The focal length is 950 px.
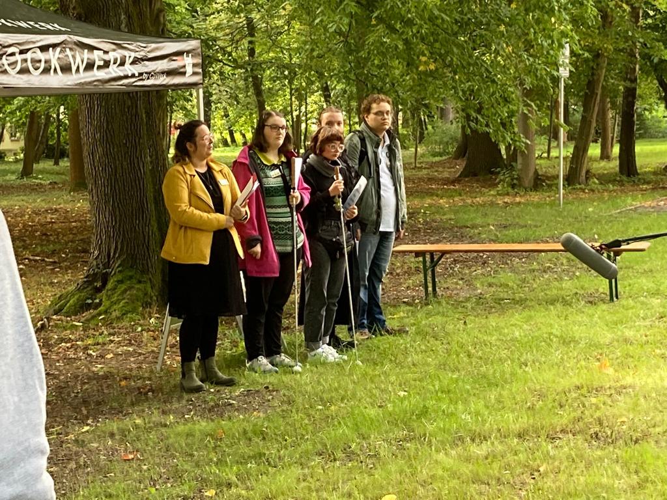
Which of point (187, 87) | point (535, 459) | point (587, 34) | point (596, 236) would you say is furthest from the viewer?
point (587, 34)

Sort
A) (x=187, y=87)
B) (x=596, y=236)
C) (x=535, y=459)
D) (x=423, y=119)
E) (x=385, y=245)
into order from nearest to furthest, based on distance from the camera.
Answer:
(x=535, y=459), (x=187, y=87), (x=385, y=245), (x=596, y=236), (x=423, y=119)

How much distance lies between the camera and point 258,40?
733 inches

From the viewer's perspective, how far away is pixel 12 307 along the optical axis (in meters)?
1.25

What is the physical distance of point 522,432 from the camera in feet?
16.3

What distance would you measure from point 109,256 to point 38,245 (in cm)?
638

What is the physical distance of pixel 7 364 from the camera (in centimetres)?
124

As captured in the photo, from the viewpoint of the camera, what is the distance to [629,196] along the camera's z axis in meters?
19.9

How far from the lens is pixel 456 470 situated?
4418mm

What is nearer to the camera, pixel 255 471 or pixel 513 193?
pixel 255 471

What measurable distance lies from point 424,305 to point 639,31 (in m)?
14.8

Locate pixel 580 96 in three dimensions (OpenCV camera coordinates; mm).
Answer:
(7050, -4393, 27203)

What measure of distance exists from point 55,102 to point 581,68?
1257cm

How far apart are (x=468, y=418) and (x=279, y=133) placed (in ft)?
8.26

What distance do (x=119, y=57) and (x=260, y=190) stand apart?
4.31 feet

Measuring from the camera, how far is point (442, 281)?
1062 cm

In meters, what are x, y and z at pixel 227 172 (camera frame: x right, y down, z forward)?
(-0.74, -0.54, 6.61)

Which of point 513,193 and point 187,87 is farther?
point 513,193

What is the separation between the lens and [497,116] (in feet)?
46.0

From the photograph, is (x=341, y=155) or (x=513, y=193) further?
(x=513, y=193)

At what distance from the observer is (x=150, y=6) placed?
9.18 meters

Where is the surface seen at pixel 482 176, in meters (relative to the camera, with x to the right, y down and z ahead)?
(4.01, -1.97, 25.69)

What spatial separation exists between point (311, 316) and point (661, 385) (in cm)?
256
